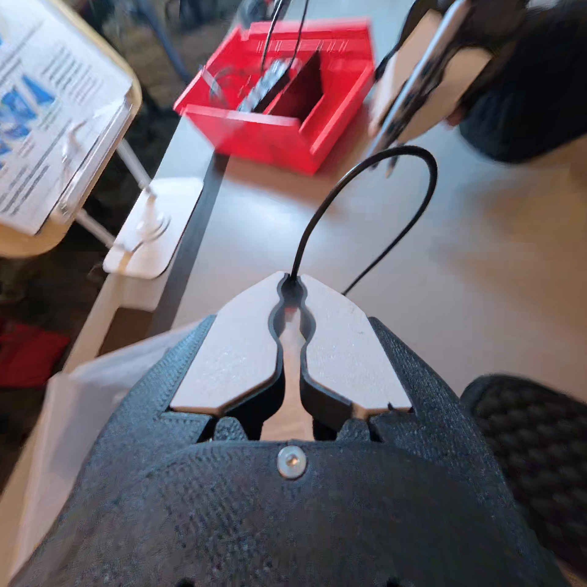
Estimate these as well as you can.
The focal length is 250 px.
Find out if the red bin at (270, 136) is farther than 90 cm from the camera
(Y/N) N
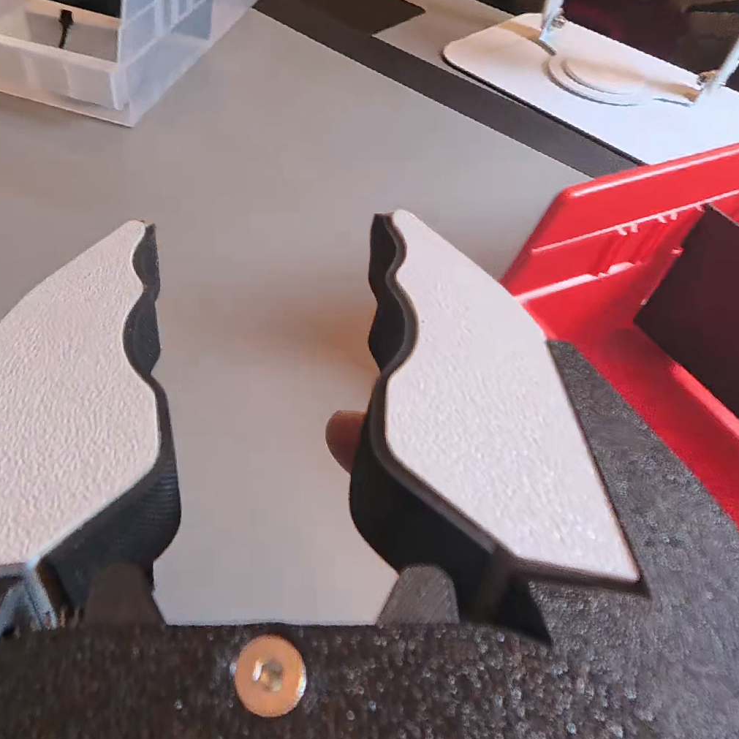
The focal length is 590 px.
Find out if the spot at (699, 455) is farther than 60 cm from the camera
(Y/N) N
